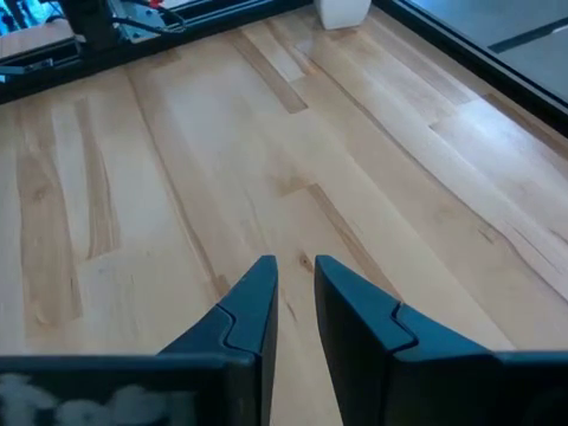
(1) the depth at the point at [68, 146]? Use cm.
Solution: 40.2cm
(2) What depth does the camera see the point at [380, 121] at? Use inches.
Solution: 15.5in
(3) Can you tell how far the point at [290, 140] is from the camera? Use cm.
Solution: 38.6cm
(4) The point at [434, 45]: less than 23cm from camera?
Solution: no
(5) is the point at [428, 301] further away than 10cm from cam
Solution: yes
